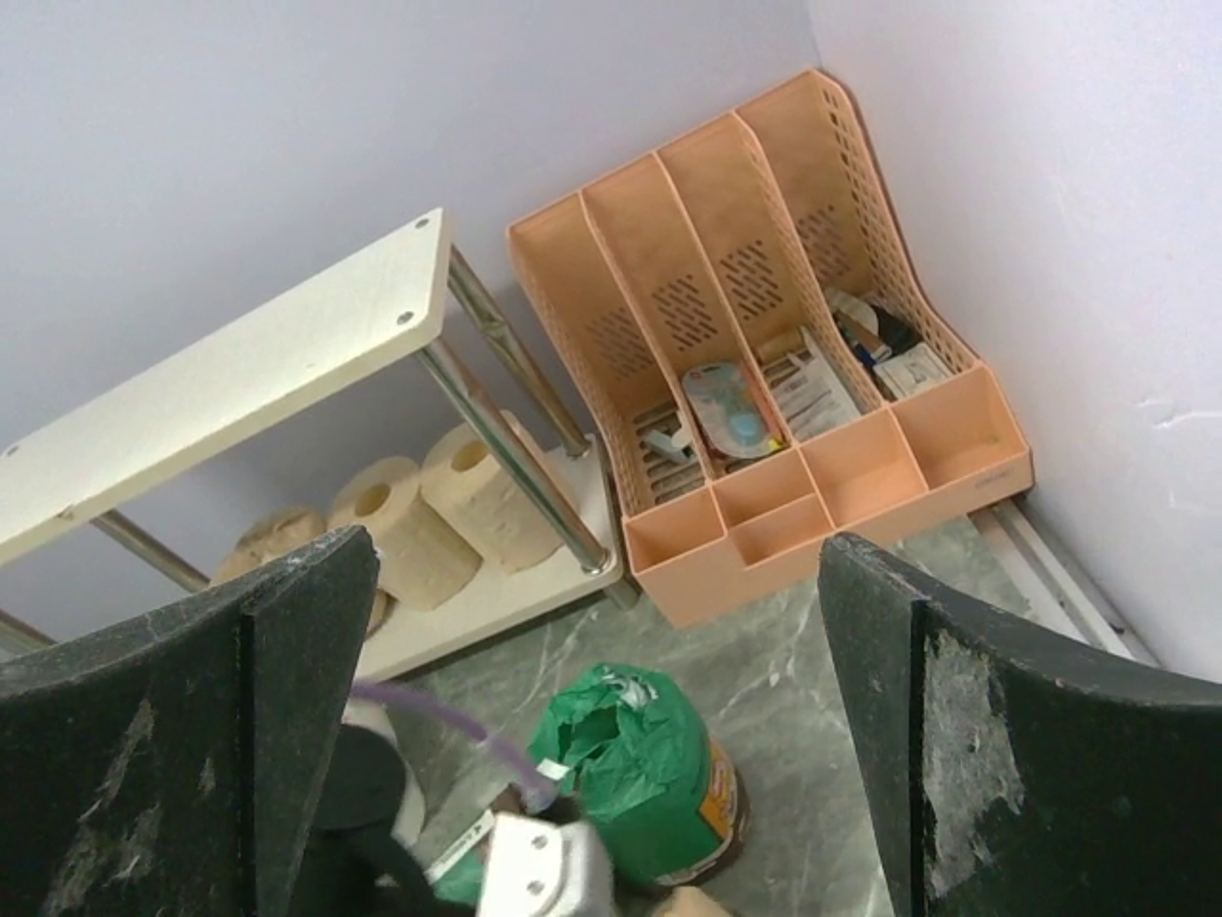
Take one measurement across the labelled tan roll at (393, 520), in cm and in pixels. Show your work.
True span: about 14.9 cm
Edge pixels: (357, 475), (453, 593)
Apparent span = sqrt((453 - 357)^2 + (593 - 475)^2) = 152 px
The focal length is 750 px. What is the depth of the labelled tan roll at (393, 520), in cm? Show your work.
Distance from the camera = focal length * true span / apparent span = 750 * 14.9 / 152 = 73.5 cm
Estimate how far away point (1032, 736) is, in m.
0.077
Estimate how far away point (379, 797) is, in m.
0.301
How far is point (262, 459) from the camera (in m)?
0.893
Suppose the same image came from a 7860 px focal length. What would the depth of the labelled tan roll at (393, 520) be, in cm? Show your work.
Distance from the camera = focal length * true span / apparent span = 7860 * 14.9 / 152 = 770.5 cm
